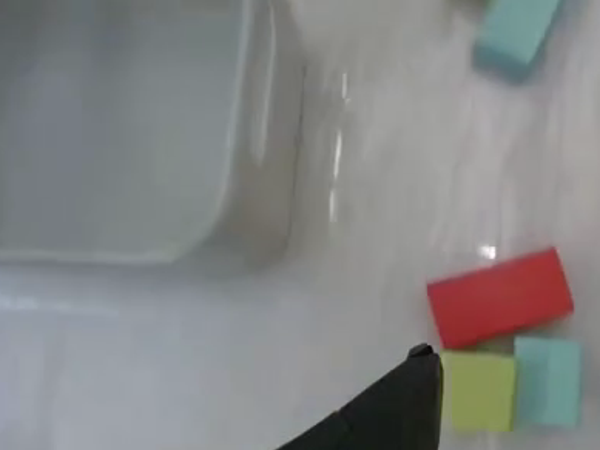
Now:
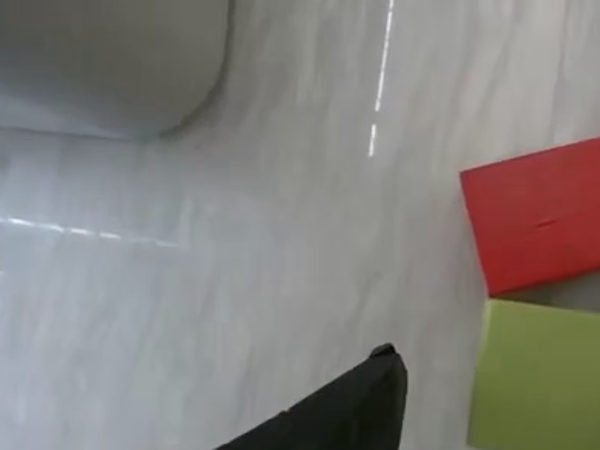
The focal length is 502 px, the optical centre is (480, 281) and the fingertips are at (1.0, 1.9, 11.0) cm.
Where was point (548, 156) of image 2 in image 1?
[472, 274]
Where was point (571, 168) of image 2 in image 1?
[484, 280]
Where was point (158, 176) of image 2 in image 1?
[255, 289]
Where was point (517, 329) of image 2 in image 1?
[458, 365]
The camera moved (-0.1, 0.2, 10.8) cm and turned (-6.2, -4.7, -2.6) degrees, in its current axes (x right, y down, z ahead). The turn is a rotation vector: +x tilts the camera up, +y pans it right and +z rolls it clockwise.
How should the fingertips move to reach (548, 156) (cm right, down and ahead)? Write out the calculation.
Match in image 1: (472, 274)
Lens distortion: small
Without the rotation = (472, 274) rotated by (6.2, 4.7, 2.6) degrees = (515, 220)
Parallax in y = 220 − 156 = 64 px
Pixels from centre = 220 − 281 = -61 px
Depth = (focal length × move down − pixels from centre × move ahead) ÷ parallax = (502 × 0.2 − (-61) × 10.8) ÷ 64 = (100.4 − (-658.8)) ÷ 64 = 759.2 ÷ 64 = 11.9 cm
Right of the camera = (x − centre x) × depth ÷ focal length = (548 − 480) × 11.9 ÷ 502 = 1.6 cm
Down from the camera = (y − centre y) × depth ÷ focal length = (156 − 281) × 11.9 ÷ 502 = -3.0 cm
Offset = (right, down, depth) − fingertips = (1.6, -3.0, 11.9) − (1.0, 1.9, 11.0) = (0.6, -4.9, 0.9) cm
Between the fingers? no
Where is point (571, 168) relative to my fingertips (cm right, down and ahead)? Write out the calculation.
Match in image 1: (484, 280)
Lens distortion: small
Without the rotation = (484, 280) rotated by (6.2, 4.7, 2.6) degrees = (527, 226)
Parallax in y = 226 − 168 = 58 px
Pixels from centre = 226 − 281 = -55 px
Depth = (focal length × move down − pixels from centre × move ahead) ÷ parallax = (502 × 0.2 − (-55) × 10.8) ÷ 58 = (100.4 − (-594)) ÷ 58 = 694.4 ÷ 58 = 12.0 cm
Right of the camera = (x − centre x) × depth ÷ focal length = (571 − 480) × 12.0 ÷ 502 = 2.2 cm
Down from the camera = (y − centre y) × depth ÷ focal length = (168 − 281) × 12.0 ÷ 502 = -2.7 cm
Offset = (right, down, depth) − fingertips = (2.2, -2.7, 12.0) − (1.0, 1.9, 11.0) = (1.2, -4.6, 1.0) cm
Between the fingers? no
